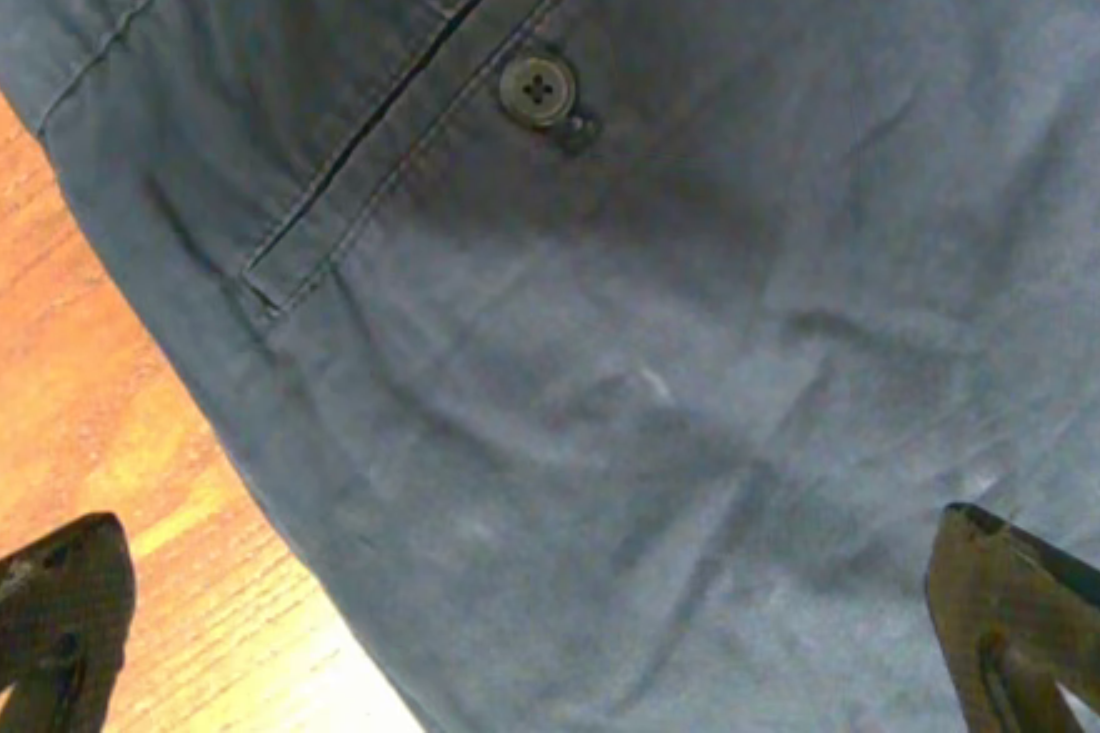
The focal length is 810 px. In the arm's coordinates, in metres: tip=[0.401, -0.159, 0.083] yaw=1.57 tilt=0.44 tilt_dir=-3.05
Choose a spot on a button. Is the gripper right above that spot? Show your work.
Button: at (538, 78)
Where the gripper would land: (538, 453)
Offset right in the picture ≈ 0.000 m
Offset up in the picture ≈ 0.077 m
Picture right, in the arm's axes = (cos(yaw), sin(yaw)) = (cos(1.57), sin(1.57)) = (0.001, 1.000)
Picture up, in the arm's axes = (-sin(yaw), cos(yaw)) = (-1.000, 0.001)
Move = offset right × picture right + offset up × picture up = 0.000 × (0.001, 1.000) + 0.077 × (-1.000, 0.001) = (-0.077, 0.000) m
Goal = tip + move = (0.401, -0.159) + (-0.077, 0.000) = (0.324, -0.159) m
Distance to move = √((-0.077)² + 0.000²) = 0.077 m
Lined up (within 0.02 m)? 0.077 ≥ 0.02, so no
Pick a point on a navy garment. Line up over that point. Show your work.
Navy garment: at (611, 358)
Where the gripper would land: (538, 453)
Offset right in the picture ≈ 0.015 m
Offset up in the picture ≈ 0.020 m
Picture right, in the arm's axes = (cos(yaw), sin(yaw)) = (cos(1.57), sin(1.57)) = (0.001, 1.000)
Picture up, in the arm's axes = (-sin(yaw), cos(yaw)) = (-1.000, 0.001)
Move = offset right × picture right + offset up × picture up = 0.015 × (0.001, 1.000) + 0.020 × (-1.000, 0.001) = (-0.020, 0.015) m
Goal = tip + move = (0.401, -0.159) + (-0.020, 0.015) = (0.381, -0.144) m
Distance to move = √((-0.020)² + 0.015²) = 0.025 m
Lined up already (within 0.02 m)? 0.025 ≥ 0.02, so no
